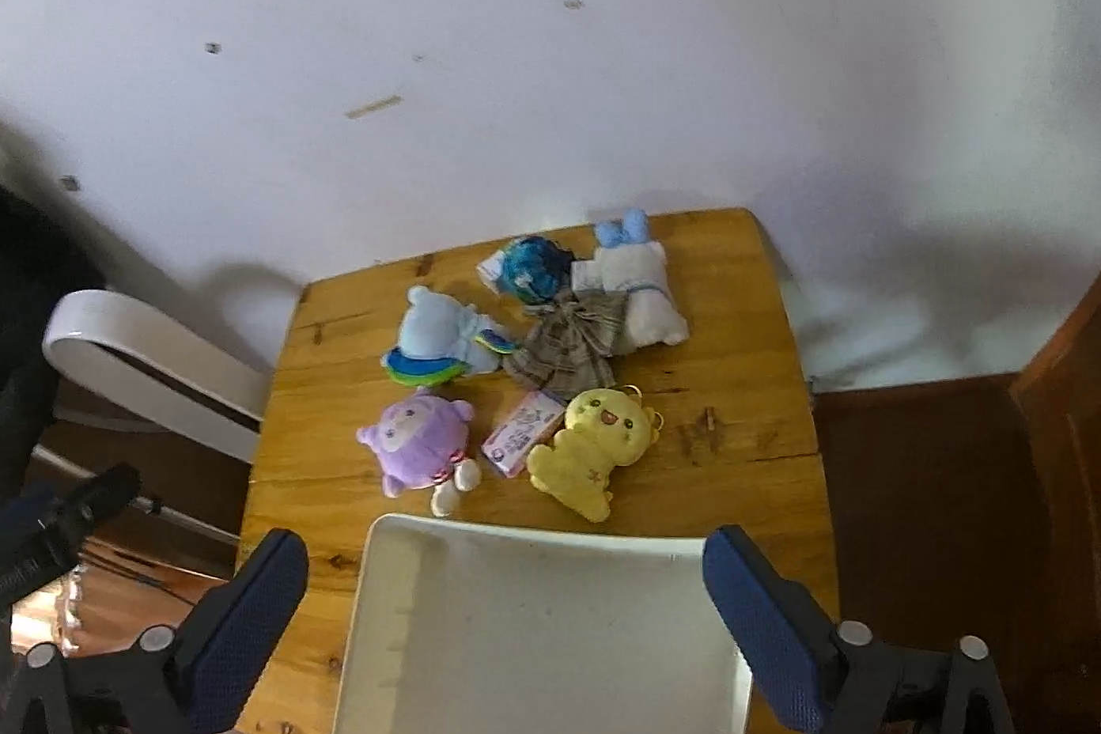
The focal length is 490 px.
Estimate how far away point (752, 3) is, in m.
0.279
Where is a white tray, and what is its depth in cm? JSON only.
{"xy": [540, 703], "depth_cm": 34.8}
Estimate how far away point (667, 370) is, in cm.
46.4
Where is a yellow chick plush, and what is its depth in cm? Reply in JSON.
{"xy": [595, 446], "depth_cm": 42.1}
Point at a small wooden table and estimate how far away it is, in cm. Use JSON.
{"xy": [728, 403], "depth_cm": 43.0}
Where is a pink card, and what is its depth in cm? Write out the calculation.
Position in the image: (523, 429)
Edge pixels: (494, 467), (550, 397)
Apparent size = √((550 − 494)² + (467 − 397)²) = 90 px
Physical size ≈ 8.8 cm
Depth = focal length × physical size ÷ apparent size = 490 × 8.8 ÷ 90 = 47.9 cm
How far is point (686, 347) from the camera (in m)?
0.467
